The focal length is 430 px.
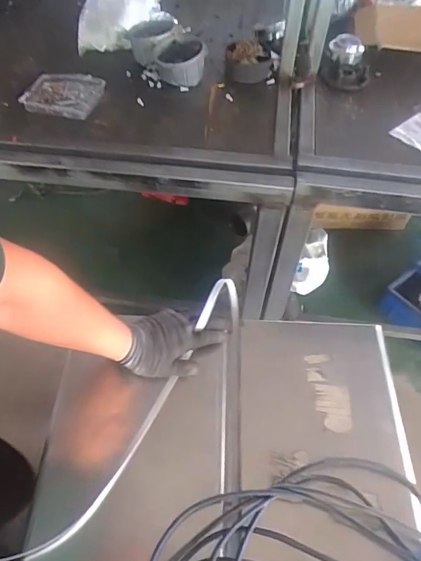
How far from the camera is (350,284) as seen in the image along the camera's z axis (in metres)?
1.56

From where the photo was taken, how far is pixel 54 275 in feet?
1.59

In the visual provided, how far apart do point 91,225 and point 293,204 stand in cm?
116.6

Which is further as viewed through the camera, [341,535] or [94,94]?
[94,94]

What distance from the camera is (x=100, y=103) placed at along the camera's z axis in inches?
41.30

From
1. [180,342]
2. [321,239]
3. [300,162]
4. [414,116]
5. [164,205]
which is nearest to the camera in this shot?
[180,342]

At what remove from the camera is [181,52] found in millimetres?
1094

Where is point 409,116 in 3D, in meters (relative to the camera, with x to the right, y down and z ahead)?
(0.486, -0.401, 1.039)

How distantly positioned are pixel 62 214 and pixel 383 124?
1360 mm

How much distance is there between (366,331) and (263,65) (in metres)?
0.73

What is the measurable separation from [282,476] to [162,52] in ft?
3.42

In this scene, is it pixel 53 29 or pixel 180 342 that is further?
pixel 53 29

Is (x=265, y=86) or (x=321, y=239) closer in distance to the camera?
(x=265, y=86)

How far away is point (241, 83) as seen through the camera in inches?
44.60

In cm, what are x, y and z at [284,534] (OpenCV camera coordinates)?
(10.1, 34.7, 58.0)

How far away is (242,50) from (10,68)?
63.1 centimetres

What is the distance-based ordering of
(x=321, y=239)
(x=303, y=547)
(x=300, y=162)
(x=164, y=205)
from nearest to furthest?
(x=303, y=547) → (x=300, y=162) → (x=321, y=239) → (x=164, y=205)

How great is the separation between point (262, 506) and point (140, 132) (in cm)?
82.3

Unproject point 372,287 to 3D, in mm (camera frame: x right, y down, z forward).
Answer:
(592, 26, 1561)

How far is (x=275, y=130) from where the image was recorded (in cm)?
99.5

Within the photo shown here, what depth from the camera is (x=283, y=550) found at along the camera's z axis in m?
0.57

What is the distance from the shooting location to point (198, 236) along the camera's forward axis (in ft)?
6.02

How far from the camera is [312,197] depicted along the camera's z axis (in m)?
0.93
